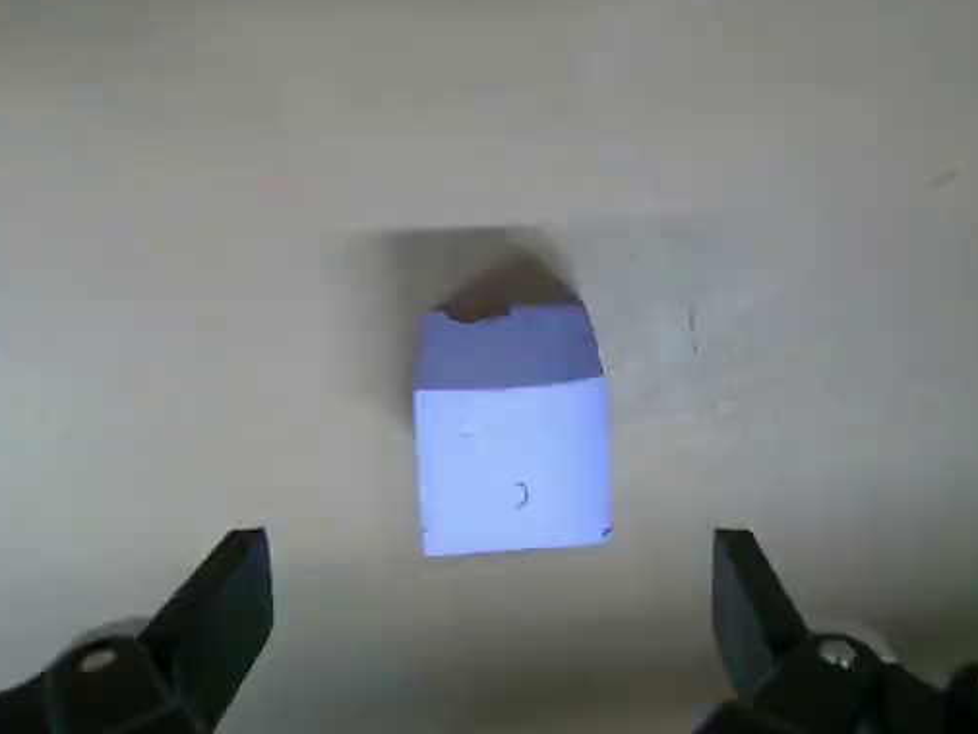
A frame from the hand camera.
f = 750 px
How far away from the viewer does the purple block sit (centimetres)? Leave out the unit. 21.8
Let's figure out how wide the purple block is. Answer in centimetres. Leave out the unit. 5.6
